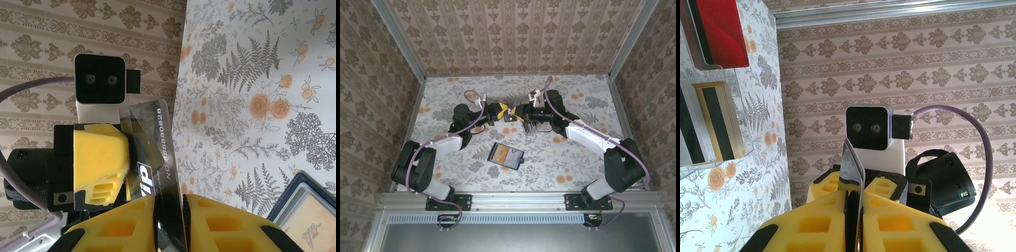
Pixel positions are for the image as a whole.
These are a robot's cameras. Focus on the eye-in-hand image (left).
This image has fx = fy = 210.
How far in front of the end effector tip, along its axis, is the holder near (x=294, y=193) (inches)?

5.0 inches

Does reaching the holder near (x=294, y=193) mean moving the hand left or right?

Right

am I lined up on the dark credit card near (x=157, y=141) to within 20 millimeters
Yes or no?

No

